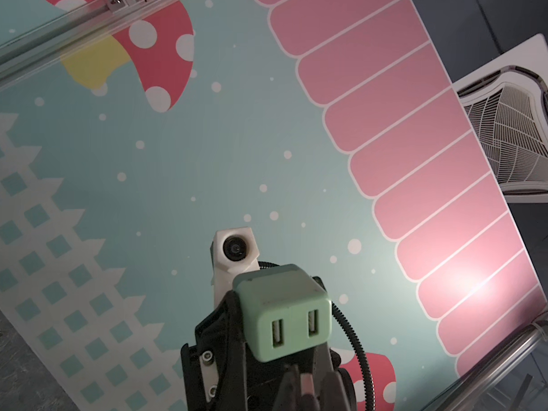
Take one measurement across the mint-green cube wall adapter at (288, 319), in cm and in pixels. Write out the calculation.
Real span ≈ 4.5 cm
Edge pixels: (276, 269), (296, 352)
Apparent span = √((296 − 276)² + (352 − 269)²) = 85 px
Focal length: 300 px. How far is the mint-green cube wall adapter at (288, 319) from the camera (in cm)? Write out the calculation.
Depth = focal length × real span / apparent span = 300 × 4.5 / 85 = 15.9 cm
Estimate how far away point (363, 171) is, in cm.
64.2
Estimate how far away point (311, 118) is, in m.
0.62
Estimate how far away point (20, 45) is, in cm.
49.2
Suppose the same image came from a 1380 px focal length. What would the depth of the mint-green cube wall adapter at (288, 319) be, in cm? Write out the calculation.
Depth = focal length × real span / apparent span = 1380 × 4.5 / 85 = 73.1 cm
